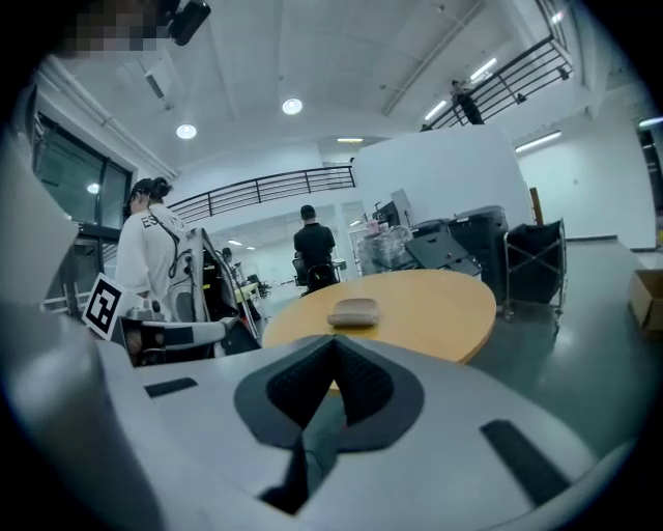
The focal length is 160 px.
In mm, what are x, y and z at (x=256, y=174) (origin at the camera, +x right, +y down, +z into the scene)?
(-2329, -2597, 4106)

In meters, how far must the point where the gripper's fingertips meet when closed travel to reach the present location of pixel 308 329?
0.49

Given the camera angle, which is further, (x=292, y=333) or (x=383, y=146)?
(x=383, y=146)

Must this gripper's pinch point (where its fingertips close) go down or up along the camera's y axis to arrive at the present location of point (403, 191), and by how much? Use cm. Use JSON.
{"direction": "up", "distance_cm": 125.7}

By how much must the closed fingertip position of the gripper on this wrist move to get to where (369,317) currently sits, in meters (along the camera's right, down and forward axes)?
(0.116, 0.121, 0.350)

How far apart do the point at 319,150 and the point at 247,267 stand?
4.92 meters

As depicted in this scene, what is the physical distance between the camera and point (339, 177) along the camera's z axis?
465.3 cm

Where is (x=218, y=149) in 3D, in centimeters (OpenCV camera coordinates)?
(-360.5, -346.3, 361.4)

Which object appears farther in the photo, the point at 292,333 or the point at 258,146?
the point at 258,146

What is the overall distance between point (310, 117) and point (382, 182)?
3.41m

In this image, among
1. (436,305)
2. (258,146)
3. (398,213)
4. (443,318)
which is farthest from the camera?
(258,146)

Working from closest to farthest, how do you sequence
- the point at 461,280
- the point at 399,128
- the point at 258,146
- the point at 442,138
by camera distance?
the point at 461,280 → the point at 442,138 → the point at 258,146 → the point at 399,128

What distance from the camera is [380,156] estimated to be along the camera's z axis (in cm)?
304.3

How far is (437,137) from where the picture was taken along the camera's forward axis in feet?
5.64

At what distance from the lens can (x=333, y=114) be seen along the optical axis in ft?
13.26

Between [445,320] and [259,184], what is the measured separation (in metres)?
5.12

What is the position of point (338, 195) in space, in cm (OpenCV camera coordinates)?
(14.0, -198.9, 456.3)

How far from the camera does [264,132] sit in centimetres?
379.7

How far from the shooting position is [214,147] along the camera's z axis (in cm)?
352.2

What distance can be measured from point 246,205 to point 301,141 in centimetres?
280.6

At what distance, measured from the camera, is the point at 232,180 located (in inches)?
155.04

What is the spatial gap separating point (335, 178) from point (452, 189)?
11.822 feet

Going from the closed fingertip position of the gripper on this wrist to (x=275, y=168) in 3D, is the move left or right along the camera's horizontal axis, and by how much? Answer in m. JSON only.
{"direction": "left", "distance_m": 1.789}

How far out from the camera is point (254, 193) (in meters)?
4.09

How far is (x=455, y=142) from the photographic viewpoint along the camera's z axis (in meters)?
1.53

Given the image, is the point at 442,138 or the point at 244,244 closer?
the point at 442,138

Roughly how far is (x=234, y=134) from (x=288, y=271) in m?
4.85
